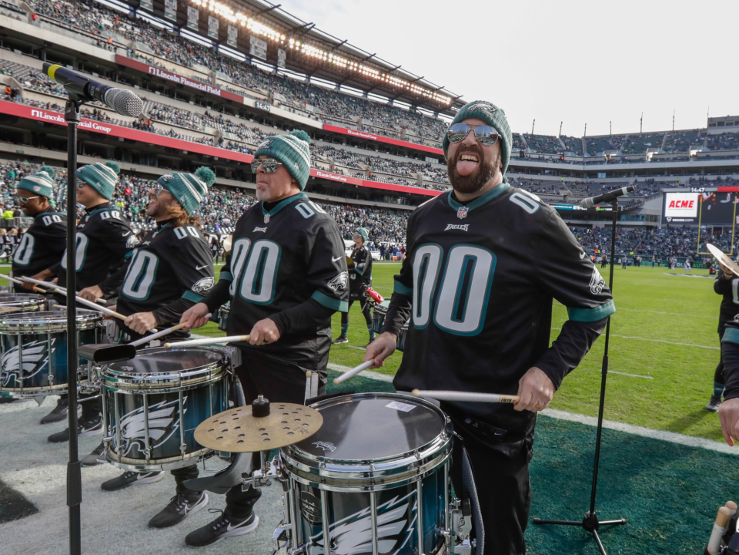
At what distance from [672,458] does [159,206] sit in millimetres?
5022

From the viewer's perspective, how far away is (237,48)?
156 feet

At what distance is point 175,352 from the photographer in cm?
311

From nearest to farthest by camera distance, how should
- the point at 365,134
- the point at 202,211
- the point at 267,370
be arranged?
the point at 267,370 < the point at 202,211 < the point at 365,134

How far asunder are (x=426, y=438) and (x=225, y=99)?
4740cm

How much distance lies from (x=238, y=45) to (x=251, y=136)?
9516 mm

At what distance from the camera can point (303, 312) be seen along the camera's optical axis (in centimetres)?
282

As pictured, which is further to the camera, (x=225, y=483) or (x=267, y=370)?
(x=267, y=370)

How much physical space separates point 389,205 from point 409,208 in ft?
9.35

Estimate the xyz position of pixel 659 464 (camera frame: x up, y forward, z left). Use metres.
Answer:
(-1.64, 3.97, -2.54)

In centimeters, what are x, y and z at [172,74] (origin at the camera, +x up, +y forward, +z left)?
(1656, 3914, 1605)

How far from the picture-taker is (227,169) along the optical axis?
44.9 meters

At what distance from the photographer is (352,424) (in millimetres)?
1830

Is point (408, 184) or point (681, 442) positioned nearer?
point (681, 442)

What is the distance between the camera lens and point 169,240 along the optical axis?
155 inches

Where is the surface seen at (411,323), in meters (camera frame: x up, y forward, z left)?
(-0.22, 2.27, -0.21)

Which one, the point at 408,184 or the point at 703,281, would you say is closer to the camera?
the point at 703,281

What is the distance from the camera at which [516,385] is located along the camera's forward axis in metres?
2.01

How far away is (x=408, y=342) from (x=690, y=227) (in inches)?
2598

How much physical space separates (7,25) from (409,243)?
40823 mm

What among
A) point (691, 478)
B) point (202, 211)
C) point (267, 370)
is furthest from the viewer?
point (202, 211)

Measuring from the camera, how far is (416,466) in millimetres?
1548

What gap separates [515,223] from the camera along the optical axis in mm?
1996
